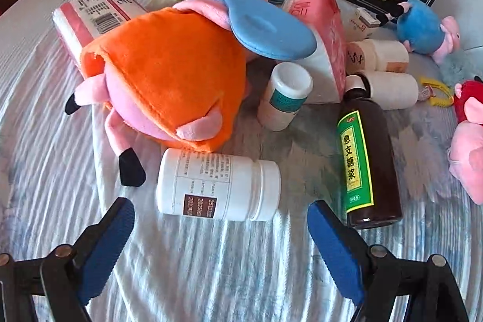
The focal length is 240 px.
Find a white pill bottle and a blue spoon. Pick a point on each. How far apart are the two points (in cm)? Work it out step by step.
White pill bottle: at (218, 184), depth ≈ 14.3 cm
Blue spoon: at (259, 27), depth ≈ 13.5 cm
Offset in the image plane ≈ 9.8 cm
Depth offset = 14.3 - 13.5 = 0.8 cm
Total distance = √(offset in the image plane² + depth offset²) = √(9.8² + 0.8²) = 9.8 cm
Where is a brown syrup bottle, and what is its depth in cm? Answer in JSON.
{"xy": [369, 157], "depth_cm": 16.5}
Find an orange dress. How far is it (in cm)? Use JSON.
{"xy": [161, 78], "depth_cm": 13.8}
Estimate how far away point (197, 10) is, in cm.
15.6
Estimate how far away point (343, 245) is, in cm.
7.5
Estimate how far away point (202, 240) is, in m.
0.167
